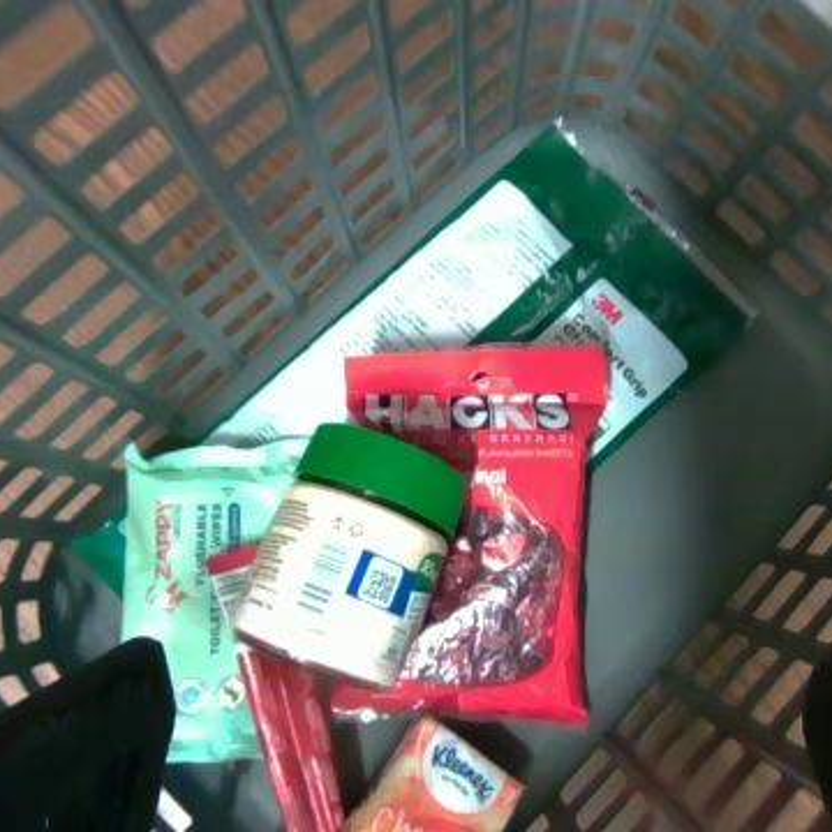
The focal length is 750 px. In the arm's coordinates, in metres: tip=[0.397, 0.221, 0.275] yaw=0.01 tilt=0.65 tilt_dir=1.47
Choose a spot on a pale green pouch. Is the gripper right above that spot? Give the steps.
Pale green pouch: pixel (209, 488)
Where the gripper would land: (435, 599)
Offset right in the image ≈ -0.095 m
Offset up in the image ≈ 0.044 m
Image right, in the arm's axes = (cos(yaw), sin(yaw)) = (cos(0.01), sin(0.01)) = (1.000, 0.010)
Image up, in the arm's axes = (-sin(yaw), cos(yaw)) = (-0.010, 1.000)
Move = offset right * image right + offset up * image up = -0.095 * (1.000, 0.010) + 0.044 * (-0.010, 1.000) = (-0.095, 0.043) m
New position = tip + move = (0.397, 0.221) + (-0.095, 0.043) = (0.302, 0.264) m
Distance to move = sqrt((-0.095)^2 + 0.043^2) = 0.104 m
Lined up (within 0.02 m)? 0.104 >= 0.02, so no
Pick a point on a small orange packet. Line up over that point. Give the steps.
Small orange packet: pixel (444, 793)
Where the gripper would land: (435, 599)
Offset right in the image ≈ 0.006 m
Offset up in the image ≈ -0.077 m
Image right, in the arm's axes = (cos(yaw), sin(yaw)) = (cos(0.01), sin(0.01)) = (1.000, 0.010)
Image up, in the arm's axes = (-sin(yaw), cos(yaw)) = (-0.010, 1.000)
Move = offset right * image right + offset up * image up = 0.006 * (1.000, 0.010) + (-0.077) * (-0.010, 1.000) = (0.007, -0.077) m
New position = tip + move = (0.397, 0.221) + (0.007, -0.077) = (0.404, 0.144) m
Distance to move = sqrt(0.007^2 + (-0.077)^2) = 0.077 m
Lined up to begin with (within 0.02 m)? 0.077 >= 0.02, so no
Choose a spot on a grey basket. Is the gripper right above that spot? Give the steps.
Grey basket: pixel (79, 195)
Where the gripper would land: (435, 599)
Offset right in the image ≈ -0.099 m
Offset up in the image ≈ 0.108 m
Image right, in the arm's axes = (cos(yaw), sin(yaw)) = (cos(0.01), sin(0.01)) = (1.000, 0.010)
Image up, in the arm's axes = (-sin(yaw), cos(yaw)) = (-0.010, 1.000)
Move = offset right * image right + offset up * image up = -0.099 * (1.000, 0.010) + 0.108 * (-0.010, 1.000) = (-0.100, 0.107) m
New position = tip + move = (0.397, 0.221) + (-0.100, 0.107) = (0.297, 0.328) m
Distance to move = sqrt((-0.100)^2 + 0.107^2) = 0.146 m
Lined up (within 0.02 m)? 0.146 >= 0.02, so no
